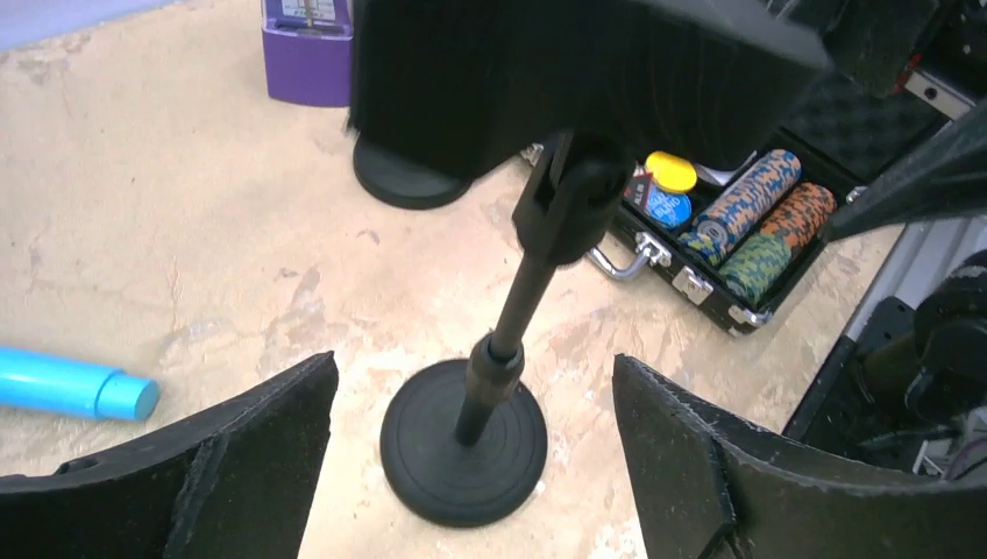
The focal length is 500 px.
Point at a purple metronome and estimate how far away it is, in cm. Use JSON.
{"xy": [289, 41], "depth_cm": 42.9}
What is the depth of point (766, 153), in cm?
50.4
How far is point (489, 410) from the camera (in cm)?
26.3
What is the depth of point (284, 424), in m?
0.110
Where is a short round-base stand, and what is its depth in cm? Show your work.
Location: (461, 483)
Opposite edges: (387, 413), (538, 480)
Span in pixels = √((538 - 387)² + (480 - 413)²) = 165 px
Physical span ≈ 10.6 cm
Depth = focal length × physical span / span in pixels = 500 × 10.6 / 165 = 32.1 cm
